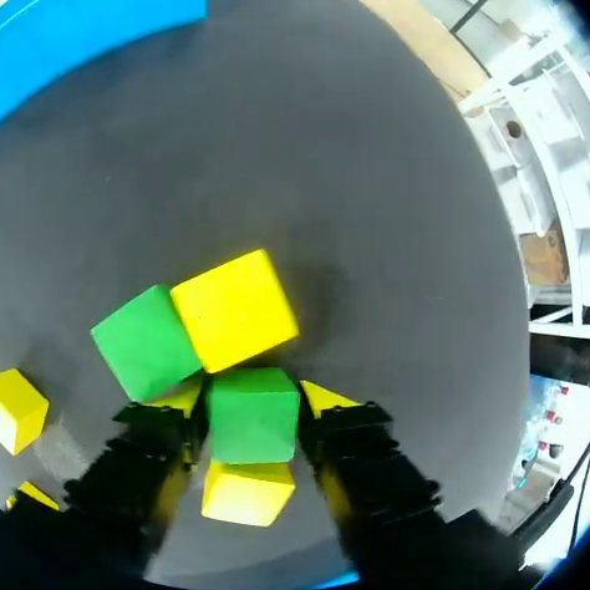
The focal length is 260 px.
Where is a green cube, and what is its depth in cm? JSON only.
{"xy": [252, 417], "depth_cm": 8.2}
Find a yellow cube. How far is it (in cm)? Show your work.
Pixel: (235, 310)
Endpoints: (188, 333), (283, 290)
Apparent size = sqrt((283 - 188)**2 + (333 - 290)**2) = 104 px
Real size ~ 3.2 cm
Distance from the camera = focal length * real size / apparent size = 260 * 3.2 / 104 = 8.0 cm
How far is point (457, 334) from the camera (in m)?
0.118
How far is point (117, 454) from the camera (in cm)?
5.4
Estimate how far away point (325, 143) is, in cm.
11.0
